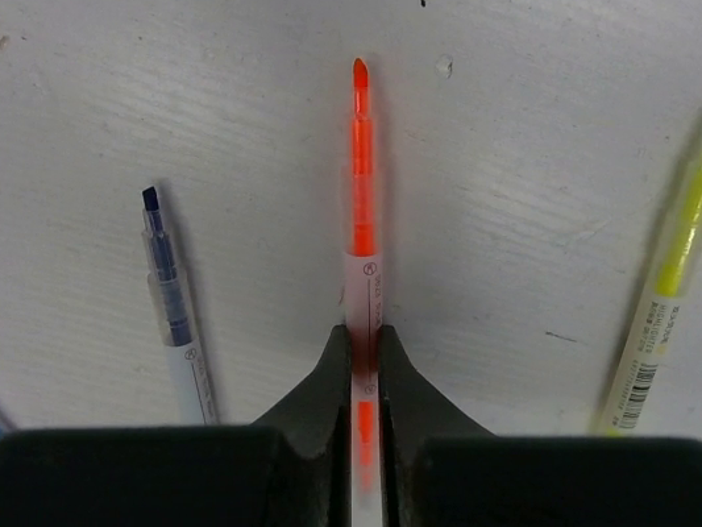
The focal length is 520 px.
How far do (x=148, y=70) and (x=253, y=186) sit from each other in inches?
1.38

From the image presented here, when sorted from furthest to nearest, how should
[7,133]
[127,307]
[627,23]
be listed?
[127,307]
[7,133]
[627,23]

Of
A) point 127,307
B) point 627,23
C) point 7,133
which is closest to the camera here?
point 627,23

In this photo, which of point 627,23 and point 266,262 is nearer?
point 627,23

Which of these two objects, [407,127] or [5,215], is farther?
[5,215]

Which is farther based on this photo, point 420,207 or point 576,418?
point 576,418

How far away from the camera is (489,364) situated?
153mm

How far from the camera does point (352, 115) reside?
0.120m

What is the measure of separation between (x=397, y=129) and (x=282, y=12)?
0.117ft

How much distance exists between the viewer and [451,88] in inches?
4.56

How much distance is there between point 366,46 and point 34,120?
0.083 meters

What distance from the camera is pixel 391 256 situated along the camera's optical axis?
13.7 centimetres

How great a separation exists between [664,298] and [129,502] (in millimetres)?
134

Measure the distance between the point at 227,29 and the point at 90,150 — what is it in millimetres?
47

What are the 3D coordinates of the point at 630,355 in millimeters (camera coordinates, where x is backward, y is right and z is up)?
(-143, 79, -26)

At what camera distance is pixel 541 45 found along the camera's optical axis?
4.32 inches

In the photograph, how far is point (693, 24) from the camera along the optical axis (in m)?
0.105

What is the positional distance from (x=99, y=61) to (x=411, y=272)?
0.090m

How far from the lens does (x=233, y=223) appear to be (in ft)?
0.448

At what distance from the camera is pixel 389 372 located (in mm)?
105

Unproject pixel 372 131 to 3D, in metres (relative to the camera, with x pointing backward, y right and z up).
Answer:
(-0.120, 0.005, 0.031)

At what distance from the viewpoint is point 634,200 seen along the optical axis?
0.409 ft

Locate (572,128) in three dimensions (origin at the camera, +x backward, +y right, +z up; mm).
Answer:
(-118, 51, 31)
